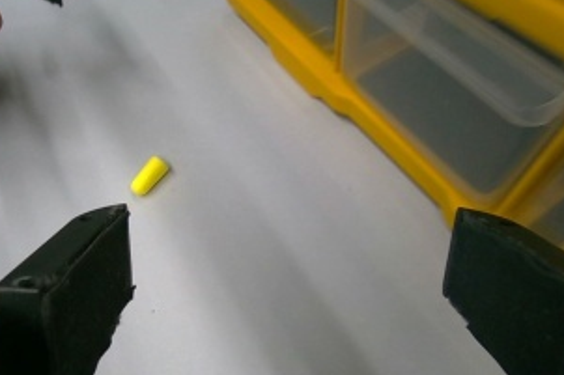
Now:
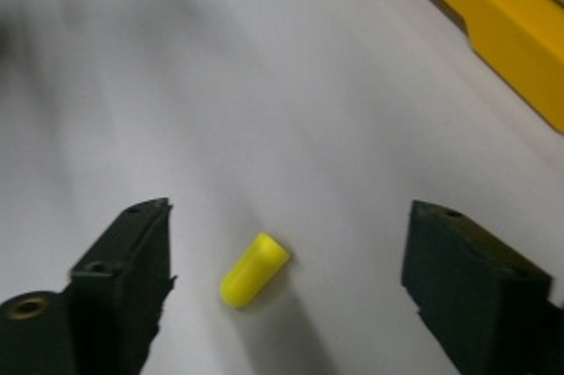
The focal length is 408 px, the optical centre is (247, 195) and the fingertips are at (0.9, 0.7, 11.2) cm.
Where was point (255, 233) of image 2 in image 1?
[151, 156]
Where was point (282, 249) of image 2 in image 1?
[165, 163]
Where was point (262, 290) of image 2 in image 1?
[154, 186]
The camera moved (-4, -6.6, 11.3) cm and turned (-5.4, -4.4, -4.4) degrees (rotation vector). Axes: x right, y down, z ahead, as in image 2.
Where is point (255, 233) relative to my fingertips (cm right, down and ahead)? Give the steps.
Match in image 1: (151, 156)
Lens distortion: small
With the camera's turn undone = (151, 156) rotated by (5.4, 4.4, 4.4) degrees = (187, 112)
Parallax in y = 112 − 233 = -121 px
Pixels from centre = 112 − 195 = -83 px
Depth = (focal length × move down − pixels from centre × move ahead) / parallax = (408 × (-6.6) − (-83) × 11.3) / (-121) = (-2692.8 − (-937.9)) / (-121) = -1754.9 / (-121) = 14.5 cm
Right of the camera = (x − centre x) × depth / focal length = (255 − 247) × 14.5 / 408 = 0.3 cm
Down from the camera = (y − centre y) × depth / focal length = (233 − 195) × 14.5 / 408 = 1.4 cm
Offset = (right, down, depth) − fingertips = (0.3, 1.4, 14.5) − (0.9, 0.7, 11.2) = (-0.6, 0.7, 3.3) cm
Between the fingers? no
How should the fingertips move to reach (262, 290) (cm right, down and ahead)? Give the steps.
Match in image 1: (154, 186)
Lens distortion: small
With the camera's turn undone = (154, 186) rotated by (5.4, 4.4, 4.4) degrees = (188, 142)
Parallax in y = 142 − 290 = -148 px
Pixels from centre = 142 − 195 = -53 px
Depth = (focal length × move down − pixels from centre × move ahead) / parallax = (408 × (-6.6) − (-53) × 11.3) / (-148) = (-2692.8 − (-598.9)) / (-148) = -2093.9 / (-148) = 14.1 cm
Right of the camera = (x − centre x) × depth / focal length = (262 − 247) × 14.1 / 408 = 0.5 cm
Down from the camera = (y − centre y) × depth / focal length = (290 − 195) × 14.1 / 408 = 3.3 cm
Offset = (right, down, depth) − fingertips = (0.5, 3.3, 14.1) − (0.9, 0.7, 11.2) = (-0.4, 2.6, 2.9) cm
Between the fingers? no
